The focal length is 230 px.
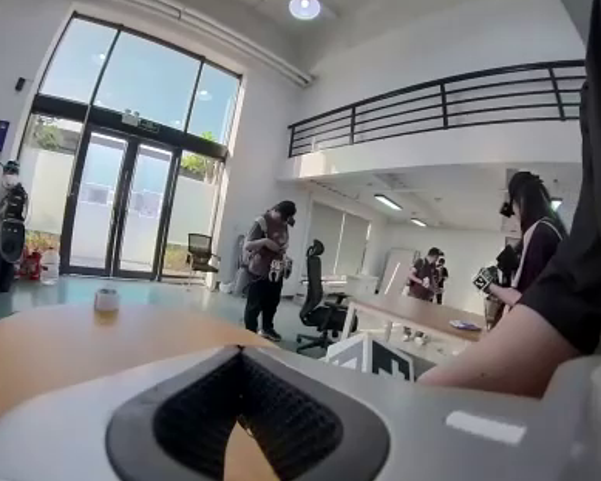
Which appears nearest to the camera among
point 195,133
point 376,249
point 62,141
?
point 62,141

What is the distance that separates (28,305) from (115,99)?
3209 millimetres

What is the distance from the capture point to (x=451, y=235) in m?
5.420

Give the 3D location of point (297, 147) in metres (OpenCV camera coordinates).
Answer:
(-0.012, -1.907, 4.672)

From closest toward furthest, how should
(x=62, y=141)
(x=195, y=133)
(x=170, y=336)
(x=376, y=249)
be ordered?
(x=170, y=336), (x=62, y=141), (x=195, y=133), (x=376, y=249)

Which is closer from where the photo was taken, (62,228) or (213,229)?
(62,228)

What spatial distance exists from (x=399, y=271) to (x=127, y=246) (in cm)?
615.4

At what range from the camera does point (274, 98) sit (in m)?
4.398

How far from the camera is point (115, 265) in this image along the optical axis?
9.602 ft

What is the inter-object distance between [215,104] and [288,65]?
68.80 inches

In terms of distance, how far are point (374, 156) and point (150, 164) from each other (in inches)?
140.70

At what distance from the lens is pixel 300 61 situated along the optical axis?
4522mm

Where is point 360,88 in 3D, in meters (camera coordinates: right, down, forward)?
(1.159, -2.599, 3.734)

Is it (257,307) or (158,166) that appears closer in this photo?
(257,307)

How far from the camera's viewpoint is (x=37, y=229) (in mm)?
1969

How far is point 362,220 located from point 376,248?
813 millimetres

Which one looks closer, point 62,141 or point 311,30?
point 62,141

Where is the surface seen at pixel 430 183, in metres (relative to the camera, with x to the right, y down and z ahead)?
(2.275, -0.960, 3.941)

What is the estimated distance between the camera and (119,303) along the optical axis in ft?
2.475

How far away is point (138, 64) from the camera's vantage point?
2657 mm

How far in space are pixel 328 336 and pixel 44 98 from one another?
491.9cm

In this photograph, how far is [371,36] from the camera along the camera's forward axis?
354.1 centimetres

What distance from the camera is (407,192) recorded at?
467.6cm
